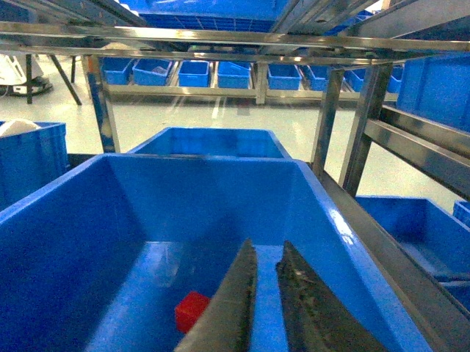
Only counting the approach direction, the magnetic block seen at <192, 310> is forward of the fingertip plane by 15.5 cm.
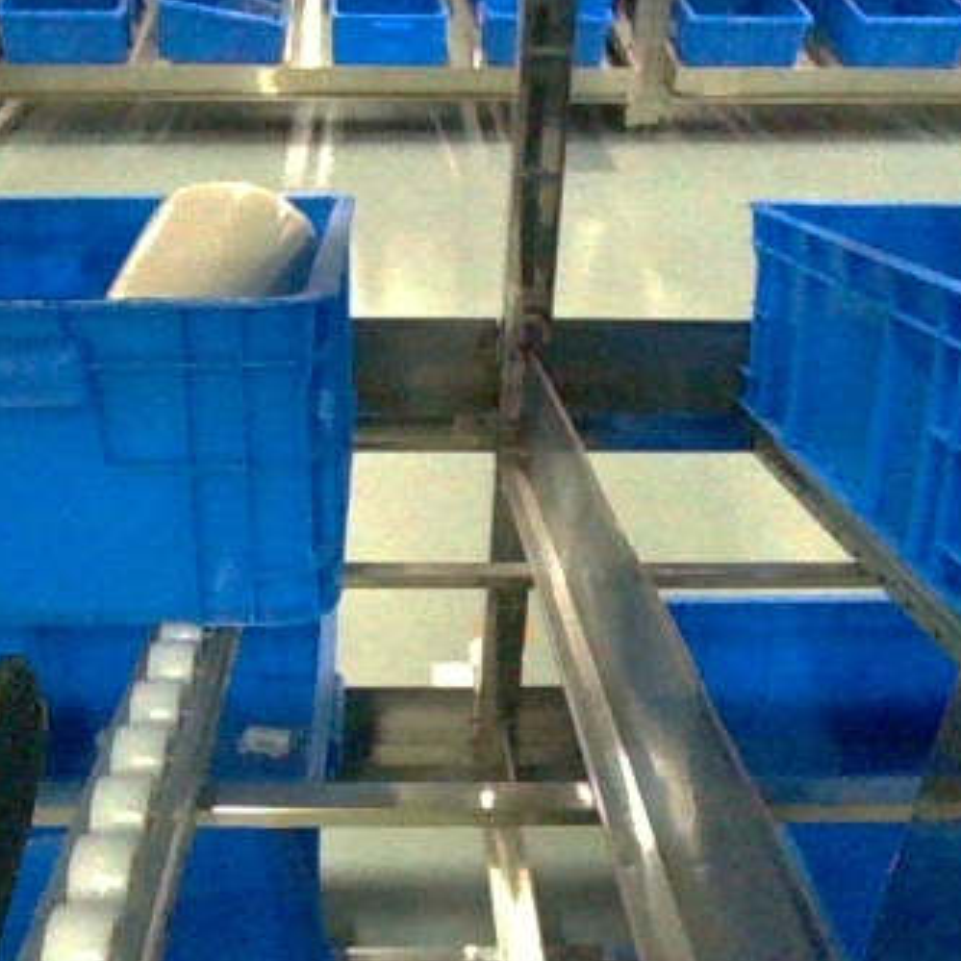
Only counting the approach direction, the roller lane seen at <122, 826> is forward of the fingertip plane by 23.3 cm.
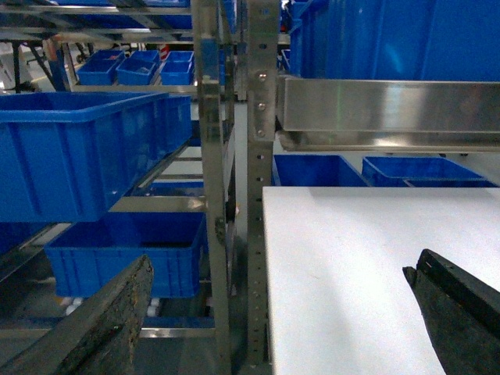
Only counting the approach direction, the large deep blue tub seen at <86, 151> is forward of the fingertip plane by 35.2 cm.
